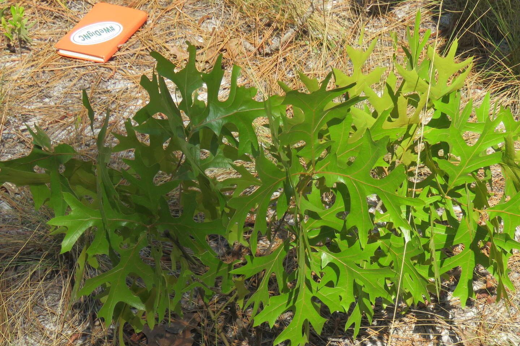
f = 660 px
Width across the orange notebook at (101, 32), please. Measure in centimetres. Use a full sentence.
The orange notebook at (101, 32) is roughly 7.7 centimetres across.
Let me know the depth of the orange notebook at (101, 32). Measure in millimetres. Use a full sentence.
The camera sees the orange notebook at (101, 32) at a depth of 1032 millimetres.
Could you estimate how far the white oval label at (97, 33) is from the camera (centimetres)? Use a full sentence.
The camera is separated from the white oval label at (97, 33) by 103.2 centimetres.
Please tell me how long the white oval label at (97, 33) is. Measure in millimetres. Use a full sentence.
The maximum extent of the white oval label at (97, 33) is roughly 83 millimetres.
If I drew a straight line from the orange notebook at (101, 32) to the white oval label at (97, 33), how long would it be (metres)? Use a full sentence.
The orange notebook at (101, 32) and the white oval label at (97, 33) sit about 0.006 metres from each other.
